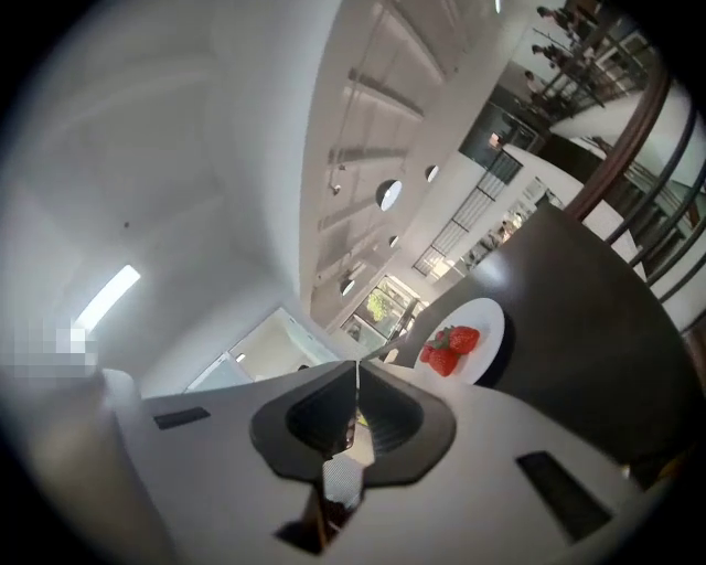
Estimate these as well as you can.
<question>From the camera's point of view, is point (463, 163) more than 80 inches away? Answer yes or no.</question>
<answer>yes</answer>
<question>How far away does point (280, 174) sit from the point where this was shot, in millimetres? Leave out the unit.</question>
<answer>930</answer>
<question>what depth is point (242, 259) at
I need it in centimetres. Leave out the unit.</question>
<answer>226.5</answer>
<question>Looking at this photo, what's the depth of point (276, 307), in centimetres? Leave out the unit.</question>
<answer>206.3</answer>
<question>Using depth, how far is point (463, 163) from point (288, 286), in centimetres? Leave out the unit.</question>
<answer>559.8</answer>
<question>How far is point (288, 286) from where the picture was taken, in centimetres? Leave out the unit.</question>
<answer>203.1</answer>
